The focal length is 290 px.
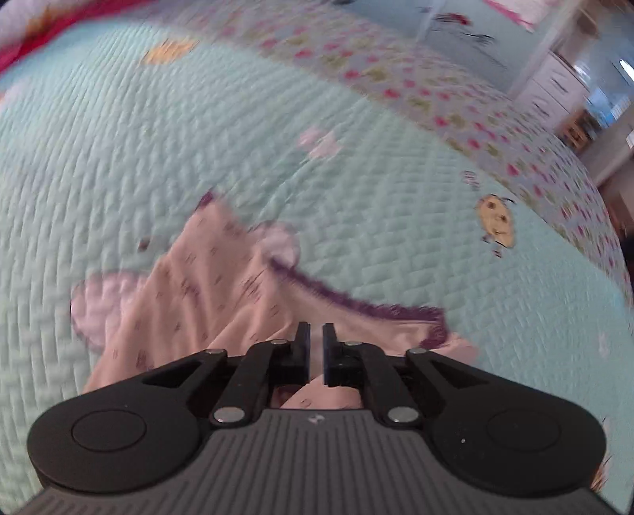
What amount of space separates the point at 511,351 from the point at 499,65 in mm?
1848

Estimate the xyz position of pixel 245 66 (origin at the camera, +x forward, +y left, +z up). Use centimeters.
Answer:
(31.1, 9.6, 25.2)

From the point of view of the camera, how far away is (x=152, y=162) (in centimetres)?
20.5

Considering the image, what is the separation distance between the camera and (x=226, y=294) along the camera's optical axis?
176mm

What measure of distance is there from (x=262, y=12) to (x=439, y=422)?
73.4cm

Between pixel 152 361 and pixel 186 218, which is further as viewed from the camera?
pixel 186 218

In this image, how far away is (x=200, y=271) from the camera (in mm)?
178

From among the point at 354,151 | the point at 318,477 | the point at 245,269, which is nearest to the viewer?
the point at 318,477

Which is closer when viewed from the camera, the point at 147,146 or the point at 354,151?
the point at 147,146

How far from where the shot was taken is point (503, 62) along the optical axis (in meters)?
1.196

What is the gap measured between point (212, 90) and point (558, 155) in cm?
85.1

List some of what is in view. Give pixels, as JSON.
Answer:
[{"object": "lace waistband", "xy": [356, 305]}]

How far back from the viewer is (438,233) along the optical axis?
255 millimetres

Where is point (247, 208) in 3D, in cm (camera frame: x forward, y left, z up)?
(21.1, 5.3, 3.9)

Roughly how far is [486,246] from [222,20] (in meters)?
0.589

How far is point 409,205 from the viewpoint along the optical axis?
0.262 meters

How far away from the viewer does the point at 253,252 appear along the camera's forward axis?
0.195 metres

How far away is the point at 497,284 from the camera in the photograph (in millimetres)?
250
